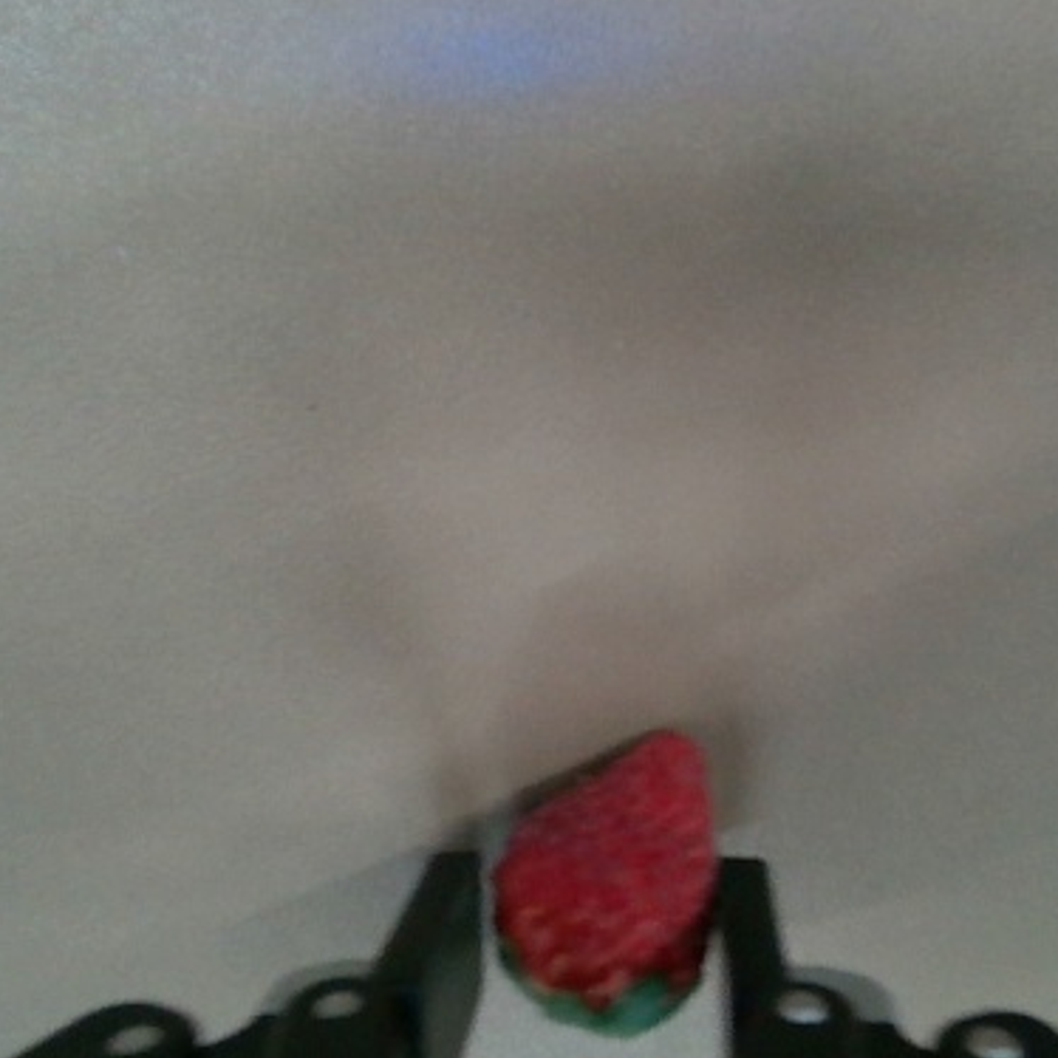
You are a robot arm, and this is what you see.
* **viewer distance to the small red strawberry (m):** 0.14
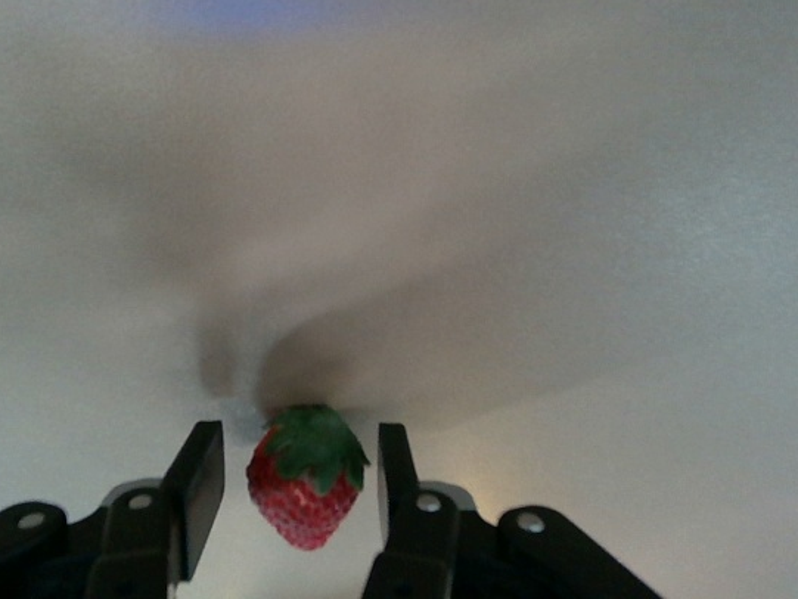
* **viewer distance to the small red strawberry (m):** 0.15
